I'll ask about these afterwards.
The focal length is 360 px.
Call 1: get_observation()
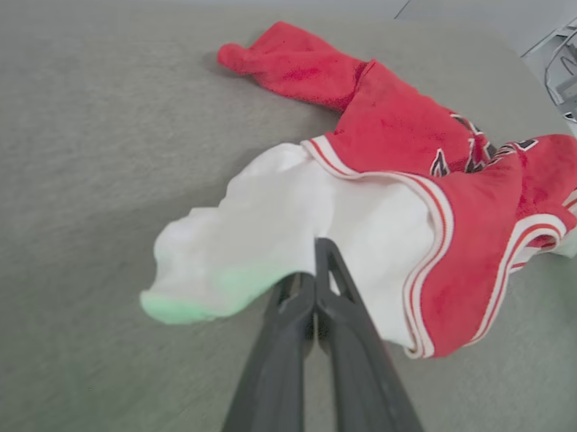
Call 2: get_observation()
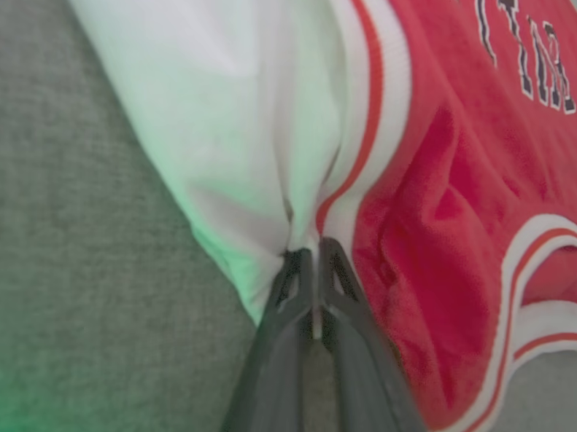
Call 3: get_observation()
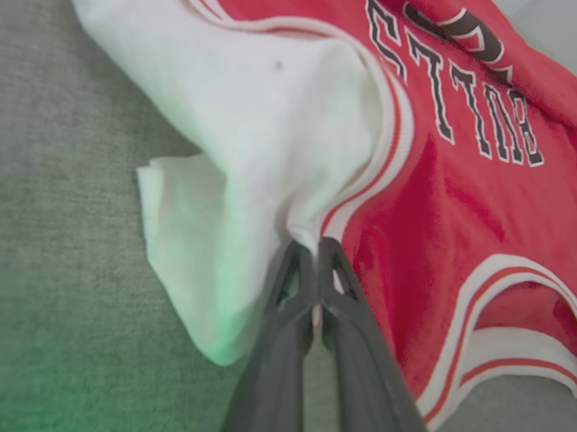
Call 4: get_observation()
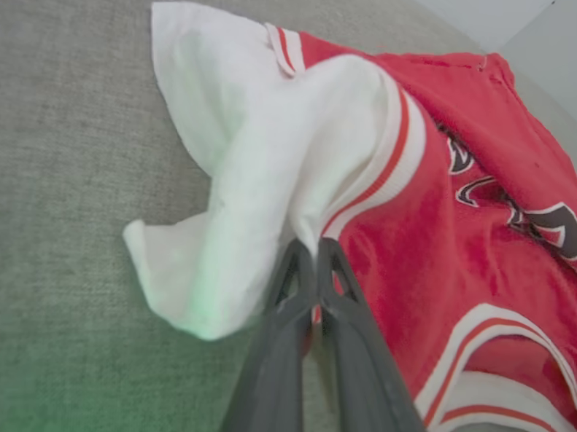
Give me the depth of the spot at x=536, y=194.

~21.4 cm

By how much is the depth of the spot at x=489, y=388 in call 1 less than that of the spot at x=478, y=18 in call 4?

34.0 cm

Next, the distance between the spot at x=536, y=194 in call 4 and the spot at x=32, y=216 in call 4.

~25.6 cm

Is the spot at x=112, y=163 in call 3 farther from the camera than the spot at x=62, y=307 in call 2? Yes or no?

yes

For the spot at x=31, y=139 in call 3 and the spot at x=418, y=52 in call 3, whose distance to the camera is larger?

the spot at x=418, y=52 in call 3

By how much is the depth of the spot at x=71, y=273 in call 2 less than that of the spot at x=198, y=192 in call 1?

17.4 cm

